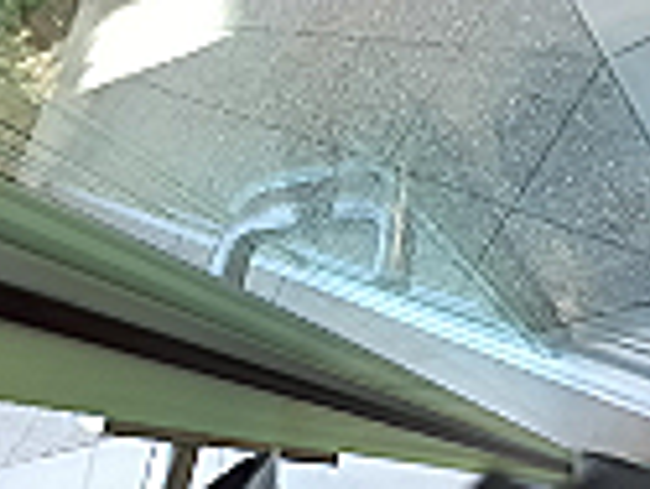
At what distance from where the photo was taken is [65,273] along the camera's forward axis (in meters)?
0.150

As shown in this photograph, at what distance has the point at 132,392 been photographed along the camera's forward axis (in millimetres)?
164

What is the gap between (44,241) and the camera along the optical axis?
150 mm

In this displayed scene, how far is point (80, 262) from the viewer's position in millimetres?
157

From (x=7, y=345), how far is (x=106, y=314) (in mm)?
30

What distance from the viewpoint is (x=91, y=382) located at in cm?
15.1

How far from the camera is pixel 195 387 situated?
7.31 inches

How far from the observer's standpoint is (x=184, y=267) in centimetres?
20.8

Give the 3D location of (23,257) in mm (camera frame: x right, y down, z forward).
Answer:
(-86, 4, 141)

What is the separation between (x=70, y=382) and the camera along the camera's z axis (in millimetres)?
146

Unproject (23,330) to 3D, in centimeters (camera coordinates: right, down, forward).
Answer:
(-8.1, 2.3, 13.4)

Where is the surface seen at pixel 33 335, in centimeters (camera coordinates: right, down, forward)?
(-8.0, 2.5, 13.6)

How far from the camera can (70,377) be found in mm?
146
